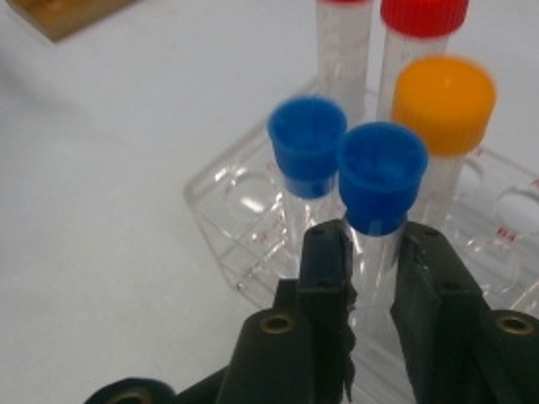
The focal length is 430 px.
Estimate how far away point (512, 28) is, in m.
0.29
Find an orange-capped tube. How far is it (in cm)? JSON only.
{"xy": [445, 95], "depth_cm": 8.6}
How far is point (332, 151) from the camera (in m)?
0.09
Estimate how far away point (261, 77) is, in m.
0.27
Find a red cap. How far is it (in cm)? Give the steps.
Pixel: (410, 22)
Endpoints: (383, 18), (463, 18)
Span in the image = 463 − 383 = 80 px
Physical span ≈ 1.9 cm
Depth = focal length × physical span ÷ span in the image = 430 × 1.9 ÷ 80 = 10.2 cm
